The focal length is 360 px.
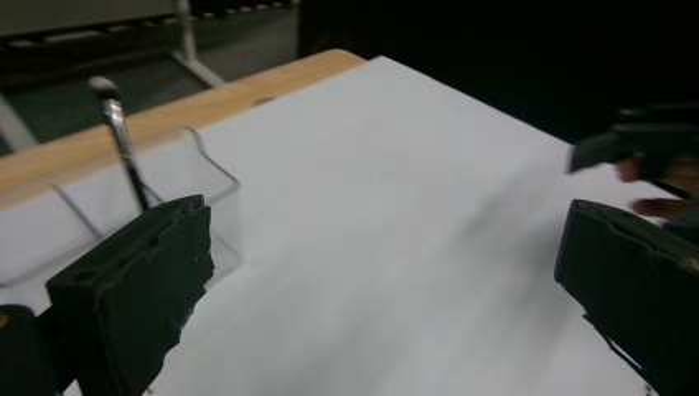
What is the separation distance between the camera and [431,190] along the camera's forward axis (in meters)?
0.400

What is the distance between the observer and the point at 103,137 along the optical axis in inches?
16.03

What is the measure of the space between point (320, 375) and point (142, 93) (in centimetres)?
164.9

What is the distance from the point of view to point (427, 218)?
1.204 feet

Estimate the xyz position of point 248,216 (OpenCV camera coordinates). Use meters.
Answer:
(-0.094, 0.017, 0.333)

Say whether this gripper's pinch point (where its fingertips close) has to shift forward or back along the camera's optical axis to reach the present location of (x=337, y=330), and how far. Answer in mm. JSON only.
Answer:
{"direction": "forward", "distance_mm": 155}

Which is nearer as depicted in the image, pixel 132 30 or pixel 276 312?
pixel 276 312

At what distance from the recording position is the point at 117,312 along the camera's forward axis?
5.9 cm

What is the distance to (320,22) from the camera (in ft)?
4.816

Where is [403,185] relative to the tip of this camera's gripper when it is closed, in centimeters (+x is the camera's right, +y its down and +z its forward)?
(5.0, -2.2, 28.5)

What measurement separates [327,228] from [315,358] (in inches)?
4.78

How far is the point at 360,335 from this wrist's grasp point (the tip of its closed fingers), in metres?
0.182

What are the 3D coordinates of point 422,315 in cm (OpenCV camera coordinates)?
(5.9, 9.5, 28.9)

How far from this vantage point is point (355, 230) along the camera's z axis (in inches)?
13.44

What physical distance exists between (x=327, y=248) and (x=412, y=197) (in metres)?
0.120

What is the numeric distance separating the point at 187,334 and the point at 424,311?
0.180 m

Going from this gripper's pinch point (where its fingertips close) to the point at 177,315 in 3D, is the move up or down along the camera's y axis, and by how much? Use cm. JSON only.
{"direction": "down", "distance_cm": 1.8}

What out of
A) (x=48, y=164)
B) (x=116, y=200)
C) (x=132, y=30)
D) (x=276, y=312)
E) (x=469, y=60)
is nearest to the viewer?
(x=116, y=200)

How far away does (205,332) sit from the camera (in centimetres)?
25.2

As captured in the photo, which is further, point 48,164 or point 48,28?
point 48,28

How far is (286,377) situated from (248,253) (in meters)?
0.107

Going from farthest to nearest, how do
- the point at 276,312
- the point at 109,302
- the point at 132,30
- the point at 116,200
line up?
1. the point at 132,30
2. the point at 276,312
3. the point at 116,200
4. the point at 109,302

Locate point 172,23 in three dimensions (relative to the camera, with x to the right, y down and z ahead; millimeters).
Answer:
(-1003, -987, 2010)

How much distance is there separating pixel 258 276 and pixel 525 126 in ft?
1.484

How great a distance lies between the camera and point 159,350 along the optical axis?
70 mm

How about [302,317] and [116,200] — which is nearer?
[116,200]

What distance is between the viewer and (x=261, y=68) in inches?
71.76
